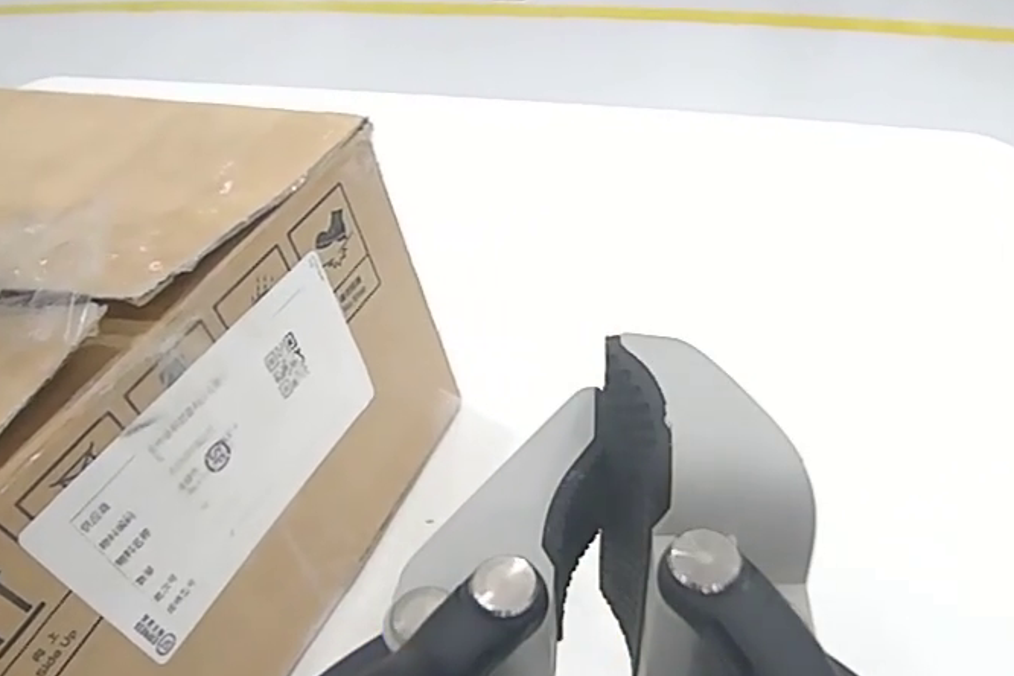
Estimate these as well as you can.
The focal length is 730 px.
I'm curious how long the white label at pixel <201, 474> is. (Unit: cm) Approximately 12.1 centimeters.
